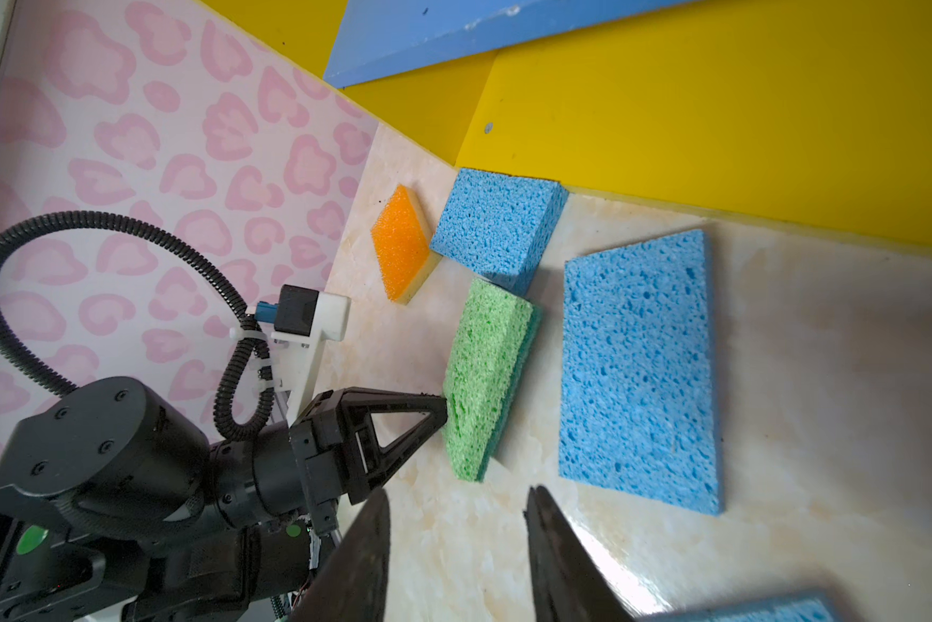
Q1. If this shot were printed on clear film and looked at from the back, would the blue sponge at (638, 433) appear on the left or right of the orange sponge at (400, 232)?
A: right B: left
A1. B

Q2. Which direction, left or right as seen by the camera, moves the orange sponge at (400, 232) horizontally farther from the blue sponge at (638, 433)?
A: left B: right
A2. A

